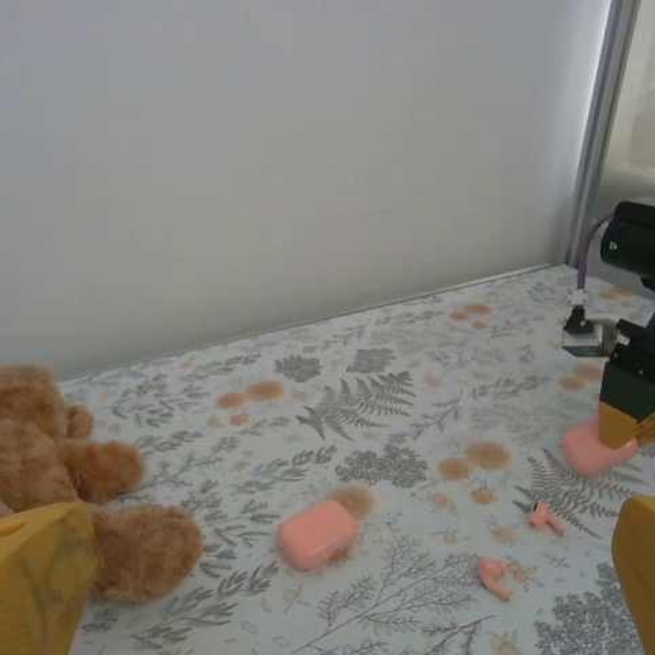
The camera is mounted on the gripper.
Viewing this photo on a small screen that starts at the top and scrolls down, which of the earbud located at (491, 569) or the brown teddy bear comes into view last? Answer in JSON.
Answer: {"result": "the earbud"}
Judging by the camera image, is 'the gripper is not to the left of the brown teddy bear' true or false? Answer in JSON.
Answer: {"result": "true"}
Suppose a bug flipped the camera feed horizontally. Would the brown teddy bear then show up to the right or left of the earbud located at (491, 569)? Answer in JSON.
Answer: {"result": "right"}
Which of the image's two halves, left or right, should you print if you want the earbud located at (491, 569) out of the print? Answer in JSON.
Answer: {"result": "left"}
